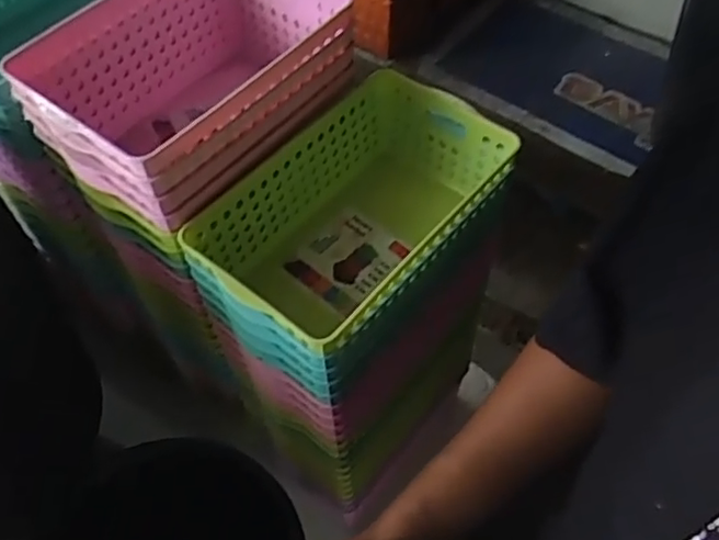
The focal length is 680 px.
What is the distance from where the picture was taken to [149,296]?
73.0 cm

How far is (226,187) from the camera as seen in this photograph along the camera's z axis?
573 mm

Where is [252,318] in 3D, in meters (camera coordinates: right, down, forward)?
(-0.084, 0.038, 0.532)

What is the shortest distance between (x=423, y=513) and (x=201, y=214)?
0.955 feet

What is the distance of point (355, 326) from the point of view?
518mm

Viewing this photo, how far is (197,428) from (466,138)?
56.1 cm

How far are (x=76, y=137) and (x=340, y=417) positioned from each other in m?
0.32

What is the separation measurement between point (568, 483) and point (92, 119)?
52.2cm

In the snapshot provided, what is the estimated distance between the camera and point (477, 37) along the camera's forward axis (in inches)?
56.51

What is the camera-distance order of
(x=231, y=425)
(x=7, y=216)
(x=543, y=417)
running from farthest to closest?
(x=231, y=425) → (x=7, y=216) → (x=543, y=417)

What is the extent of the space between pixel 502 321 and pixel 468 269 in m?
0.94

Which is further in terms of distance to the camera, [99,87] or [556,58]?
[556,58]

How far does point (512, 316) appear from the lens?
1597 mm

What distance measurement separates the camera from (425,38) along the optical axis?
1396mm

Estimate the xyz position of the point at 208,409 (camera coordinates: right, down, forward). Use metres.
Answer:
(-0.207, 0.192, 0.931)

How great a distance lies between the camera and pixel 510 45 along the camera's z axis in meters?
1.45

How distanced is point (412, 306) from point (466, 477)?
0.574 ft

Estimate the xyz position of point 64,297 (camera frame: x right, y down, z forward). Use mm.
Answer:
(-352, 33, 809)

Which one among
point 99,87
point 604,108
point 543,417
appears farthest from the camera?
point 604,108

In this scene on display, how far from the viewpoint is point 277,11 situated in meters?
0.67

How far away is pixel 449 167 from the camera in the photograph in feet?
2.25

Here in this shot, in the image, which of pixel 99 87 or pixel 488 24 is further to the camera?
pixel 488 24

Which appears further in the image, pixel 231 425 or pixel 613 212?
pixel 613 212
